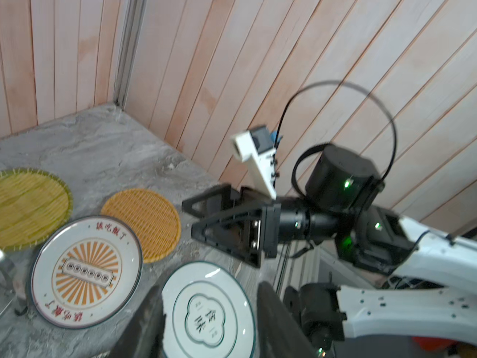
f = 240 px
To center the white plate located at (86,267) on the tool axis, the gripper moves 222 mm left and 279 mm down.
